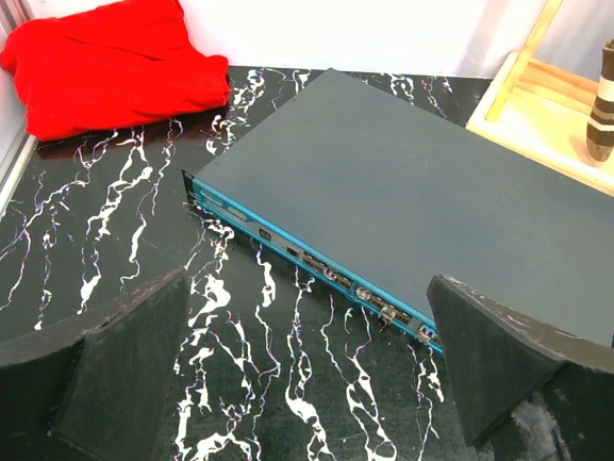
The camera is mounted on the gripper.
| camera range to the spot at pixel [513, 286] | 40.3 cm |
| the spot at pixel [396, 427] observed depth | 35.7 cm |
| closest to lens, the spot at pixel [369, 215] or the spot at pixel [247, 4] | the spot at pixel [369, 215] |
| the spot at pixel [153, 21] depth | 57.1 cm |
